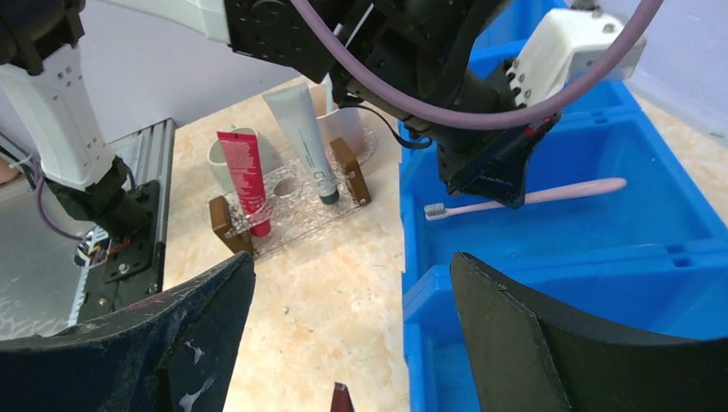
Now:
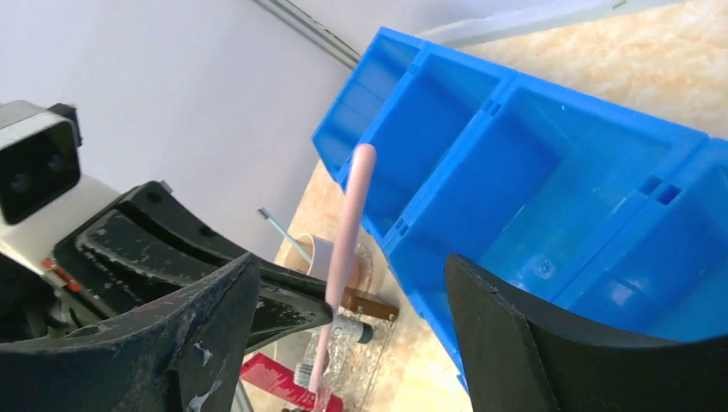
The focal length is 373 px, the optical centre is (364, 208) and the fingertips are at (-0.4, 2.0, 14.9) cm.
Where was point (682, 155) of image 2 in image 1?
[717, 247]
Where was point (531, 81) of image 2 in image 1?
[645, 123]
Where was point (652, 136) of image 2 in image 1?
[702, 223]
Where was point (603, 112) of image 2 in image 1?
[682, 184]
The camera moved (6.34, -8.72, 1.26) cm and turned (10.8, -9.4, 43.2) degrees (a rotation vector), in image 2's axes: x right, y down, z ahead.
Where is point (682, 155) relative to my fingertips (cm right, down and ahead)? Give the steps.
Same point in image 1: (717, 247)
Lens distortion: small
With the camera's turn undone = (717, 247) rotated by (-10.8, 9.4, -43.2) degrees = (777, 7)
Disparity in y = 7 - 155 = -148 px
Pixels from centre = 7 - 208 = -201 px
Depth = (focal length * move down - pixels from centre * move ahead) / disparity = (373 * (-8.72) - (-201) * 1.26) / (-148) = (-3252.56 - (-253.26)) / (-148) = -2999.3 / (-148) = 20.3 cm
Right of the camera ~ 17.6 cm
Down from the camera ~ -2.9 cm
From the fingertips = (right, down, depth) - fingertips = (17.6, -2.9, 20.3) - (-0.4, 2.0, 14.9) = (18.0, -4.9, 5.4) cm
Between the fingers? no
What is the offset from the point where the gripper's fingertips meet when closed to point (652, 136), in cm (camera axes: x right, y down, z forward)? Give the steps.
Same point in image 1: (702, 223)
Lens distortion: small
With the camera's turn undone = (702, 223) rotated by (-10.8, 9.4, -43.2) degrees = (738, 3)
Disparity in y = 3 - 136 = -133 px
Pixels from centre = 3 - 208 = -205 px
Depth = (focal length * move down - pixels from centre * move ahead) / disparity = (373 * (-8.72) - (-205) * 1.26) / (-133) = (-3252.56 - (-258.3)) / (-133) = -2994.26 / (-133) = 22.5 cm
Right of the camera ~ 17.6 cm
Down from the camera ~ -4.4 cm
From the fingertips = (right, down, depth) - fingertips = (17.6, -4.4, 22.5) - (-0.4, 2.0, 14.9) = (18.0, -6.4, 7.6) cm
Between the fingers? no
